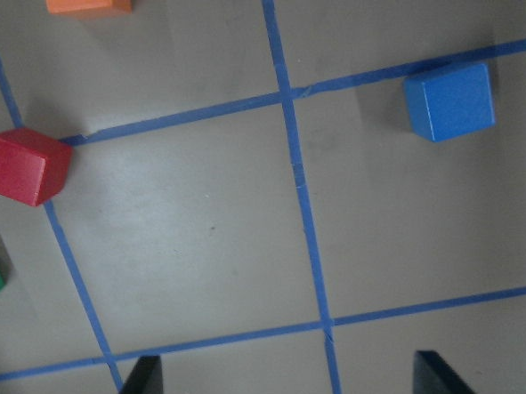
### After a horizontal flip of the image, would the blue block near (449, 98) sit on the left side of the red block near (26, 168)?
yes

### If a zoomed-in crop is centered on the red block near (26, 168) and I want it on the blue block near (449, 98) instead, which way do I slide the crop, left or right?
right

